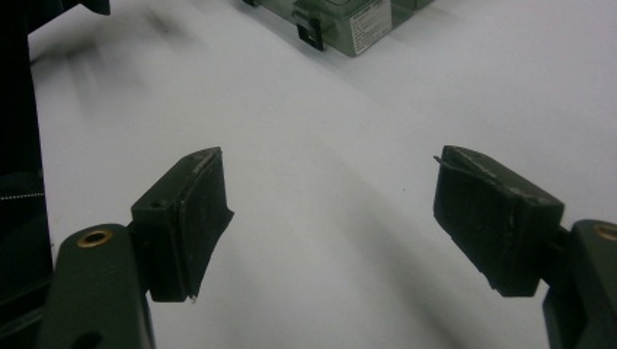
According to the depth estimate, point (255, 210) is 0.176 m from the camera.
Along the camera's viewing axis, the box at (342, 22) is 0.204 m out.
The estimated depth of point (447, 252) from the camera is 0.136 m.
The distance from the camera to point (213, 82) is 0.258 m.
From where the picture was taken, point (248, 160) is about 0.198 m away.
